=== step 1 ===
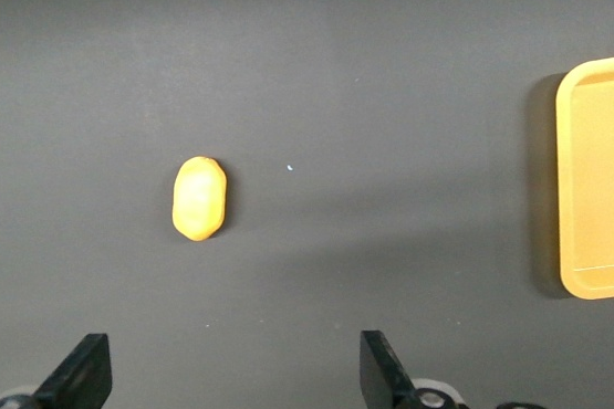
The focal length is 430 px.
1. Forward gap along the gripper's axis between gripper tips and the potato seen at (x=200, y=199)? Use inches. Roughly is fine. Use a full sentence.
The remaining forward travel before the fingers are even with the potato seen at (x=200, y=199) is 12 inches.
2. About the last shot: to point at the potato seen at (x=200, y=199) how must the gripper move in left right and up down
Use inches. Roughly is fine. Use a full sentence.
The in-plane displacement between the gripper axis and the potato seen at (x=200, y=199) amounts to 2 inches left and 1 inch up.
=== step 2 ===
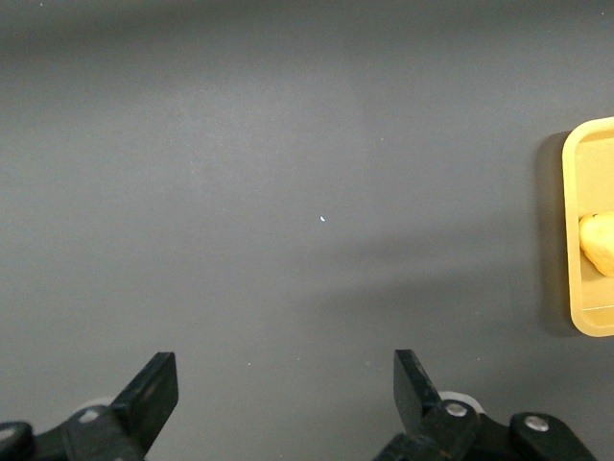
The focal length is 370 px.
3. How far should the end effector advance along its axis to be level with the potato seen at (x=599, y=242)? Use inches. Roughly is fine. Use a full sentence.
Along the gripper's pointing direction, the potato seen at (x=599, y=242) lies ahead of the fingertips by 11 inches.
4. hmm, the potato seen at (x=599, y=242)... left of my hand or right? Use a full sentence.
With respect to the fingers, the potato seen at (x=599, y=242) is located on the right.
